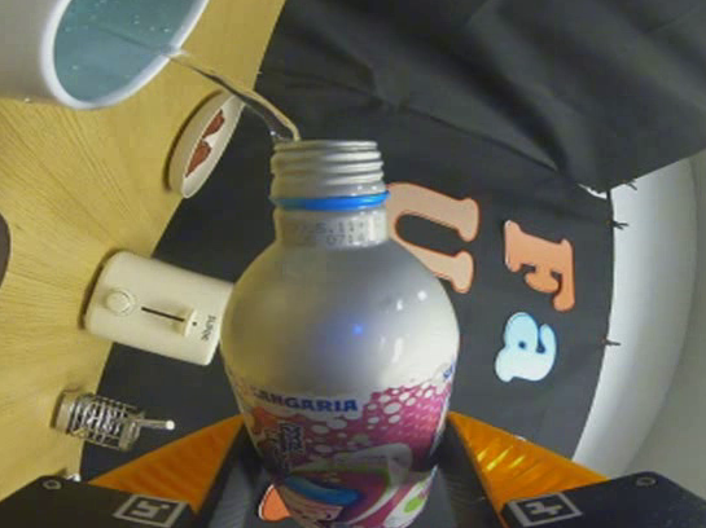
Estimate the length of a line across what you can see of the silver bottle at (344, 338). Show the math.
True size ≈ 6.0 cm
Opposite edges: (225, 319), (456, 356)
Size in pixels = sqrt((456 - 225)^2 + (356 - 319)^2) = 234 px
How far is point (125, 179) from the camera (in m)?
0.419
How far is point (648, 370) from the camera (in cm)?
129.2
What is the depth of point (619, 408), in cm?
124.1
